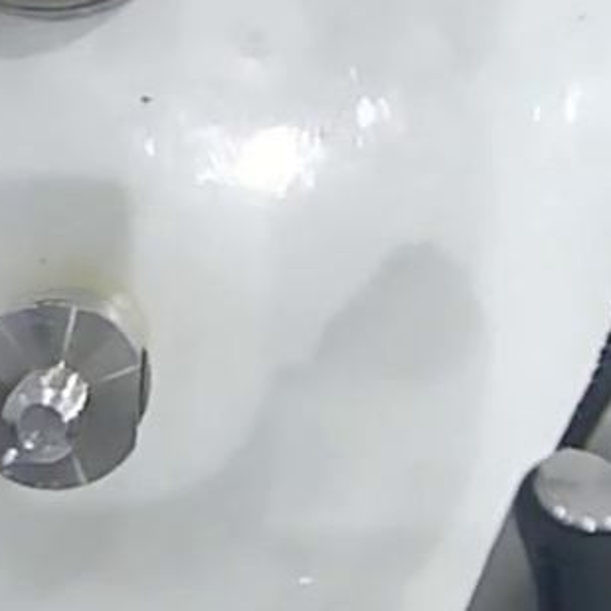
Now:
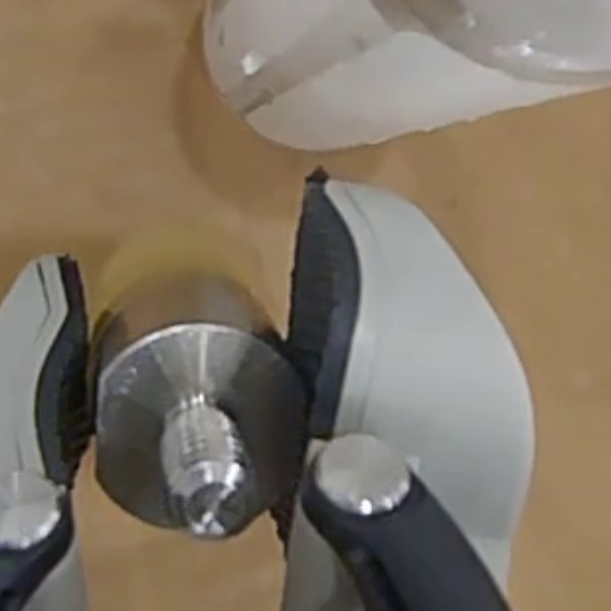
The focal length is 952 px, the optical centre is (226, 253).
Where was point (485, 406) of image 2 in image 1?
moved
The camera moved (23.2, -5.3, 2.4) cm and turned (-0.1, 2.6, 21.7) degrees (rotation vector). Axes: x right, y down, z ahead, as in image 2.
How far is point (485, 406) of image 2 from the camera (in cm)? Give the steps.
Same point in image 1: it moved, so can't triangulate
Depth by eye ≈ 10.0 cm
